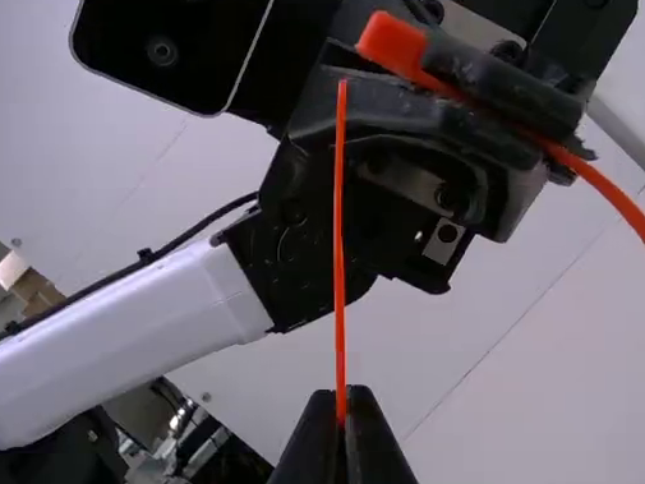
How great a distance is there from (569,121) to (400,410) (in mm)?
850

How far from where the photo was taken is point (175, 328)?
0.26 meters

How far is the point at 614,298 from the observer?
2.134 ft

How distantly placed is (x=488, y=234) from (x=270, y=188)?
6.0 centimetres

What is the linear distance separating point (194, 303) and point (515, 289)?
0.68 metres

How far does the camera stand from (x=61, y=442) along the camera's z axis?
1.053 feet

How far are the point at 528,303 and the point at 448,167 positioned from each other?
767 mm

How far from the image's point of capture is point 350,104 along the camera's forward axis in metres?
0.09

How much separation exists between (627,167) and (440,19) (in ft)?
2.67

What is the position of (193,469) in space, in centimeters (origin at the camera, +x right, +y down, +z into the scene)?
(-44.9, 79.4, 177.5)

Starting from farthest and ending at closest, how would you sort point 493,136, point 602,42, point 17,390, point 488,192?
point 17,390 → point 602,42 → point 488,192 → point 493,136

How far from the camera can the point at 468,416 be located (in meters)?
0.74

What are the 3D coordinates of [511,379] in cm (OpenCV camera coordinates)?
(27.4, 20.0, 71.6)

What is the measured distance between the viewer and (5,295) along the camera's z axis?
350.6 cm

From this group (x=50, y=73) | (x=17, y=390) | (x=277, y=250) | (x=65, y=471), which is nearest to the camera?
(x=277, y=250)

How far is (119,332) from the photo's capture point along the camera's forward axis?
0.27m

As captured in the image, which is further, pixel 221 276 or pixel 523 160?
pixel 221 276

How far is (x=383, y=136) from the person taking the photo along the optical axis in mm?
88

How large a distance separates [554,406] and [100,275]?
27.41 inches

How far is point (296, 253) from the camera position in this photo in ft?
0.73

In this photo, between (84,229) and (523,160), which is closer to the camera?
(523,160)

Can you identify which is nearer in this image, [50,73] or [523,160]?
[523,160]

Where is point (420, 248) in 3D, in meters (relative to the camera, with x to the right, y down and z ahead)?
(0.031, 0.002, 0.155)
